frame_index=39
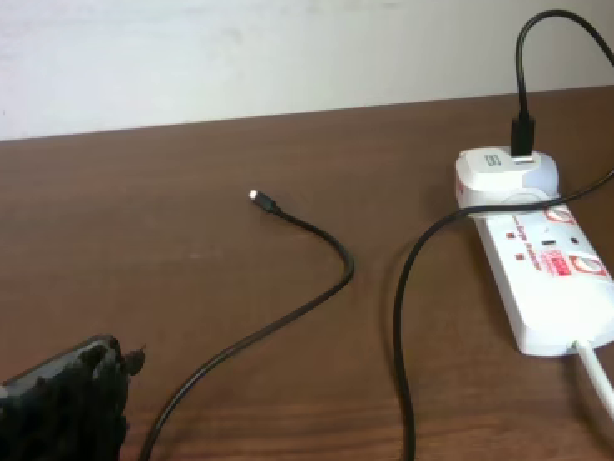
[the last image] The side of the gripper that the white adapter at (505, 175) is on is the right.
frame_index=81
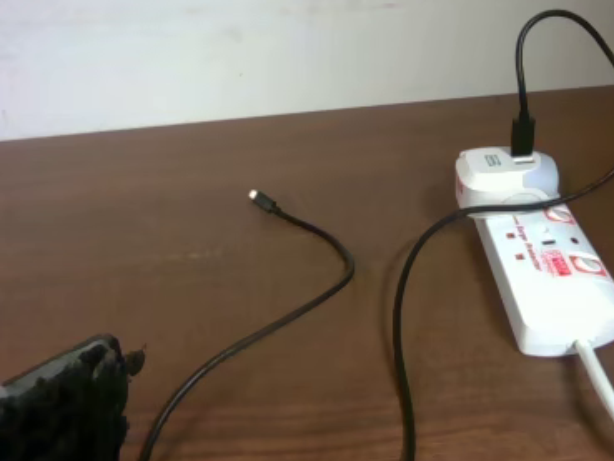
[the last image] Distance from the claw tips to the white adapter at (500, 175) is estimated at twenty-eight centimetres.
